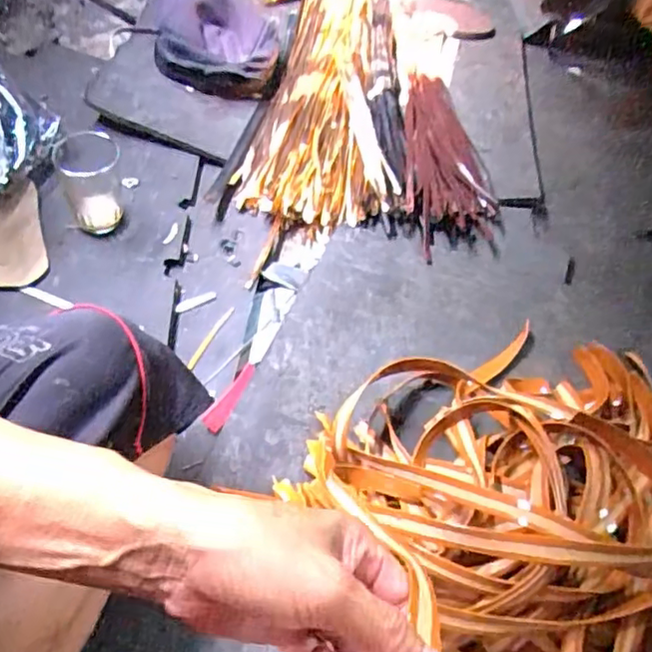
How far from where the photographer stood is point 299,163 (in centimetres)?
74.1

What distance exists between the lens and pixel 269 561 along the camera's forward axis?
0.839 ft

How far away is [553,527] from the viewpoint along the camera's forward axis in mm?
422

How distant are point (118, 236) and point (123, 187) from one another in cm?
7.3

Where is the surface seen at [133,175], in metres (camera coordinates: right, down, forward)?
(-0.239, -0.187, 0.731)

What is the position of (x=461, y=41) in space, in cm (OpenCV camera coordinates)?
(21.7, -45.9, 97.0)

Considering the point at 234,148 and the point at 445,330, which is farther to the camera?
the point at 234,148

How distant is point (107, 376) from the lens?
1.322 ft

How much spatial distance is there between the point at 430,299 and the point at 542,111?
1.583 ft

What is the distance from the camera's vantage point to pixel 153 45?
84.2 cm

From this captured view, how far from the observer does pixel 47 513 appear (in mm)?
264

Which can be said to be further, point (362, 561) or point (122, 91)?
point (122, 91)

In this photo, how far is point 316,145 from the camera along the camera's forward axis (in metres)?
0.759

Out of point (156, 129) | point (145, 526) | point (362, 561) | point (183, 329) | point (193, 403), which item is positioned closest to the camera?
point (145, 526)

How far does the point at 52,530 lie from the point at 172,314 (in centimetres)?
38.3

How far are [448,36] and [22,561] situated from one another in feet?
3.140

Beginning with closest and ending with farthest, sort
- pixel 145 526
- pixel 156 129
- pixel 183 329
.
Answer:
pixel 145 526
pixel 183 329
pixel 156 129

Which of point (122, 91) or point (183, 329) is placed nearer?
point (183, 329)

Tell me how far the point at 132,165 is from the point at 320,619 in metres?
0.628

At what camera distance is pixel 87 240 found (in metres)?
0.656

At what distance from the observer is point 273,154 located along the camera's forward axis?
766mm

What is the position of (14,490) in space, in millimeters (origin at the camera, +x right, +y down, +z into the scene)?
(-138, 73, 266)

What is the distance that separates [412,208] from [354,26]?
1.203 feet
